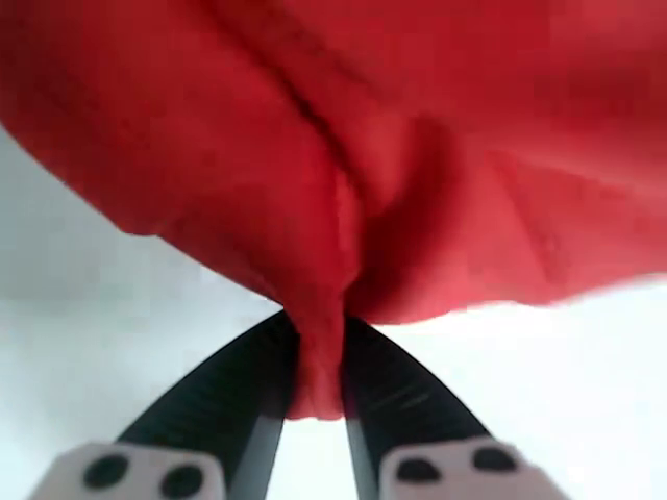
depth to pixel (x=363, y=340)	11.6 cm.
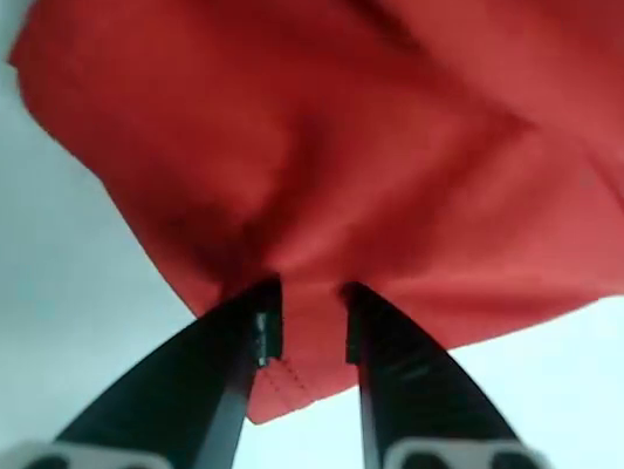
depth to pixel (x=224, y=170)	11.9 cm.
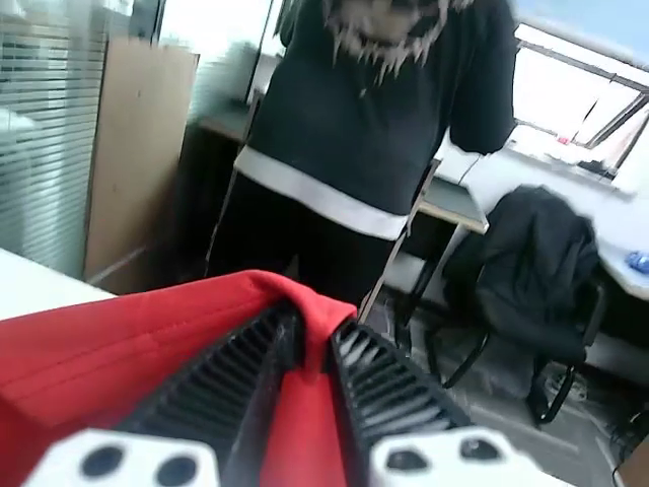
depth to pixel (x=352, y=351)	10.9 cm.
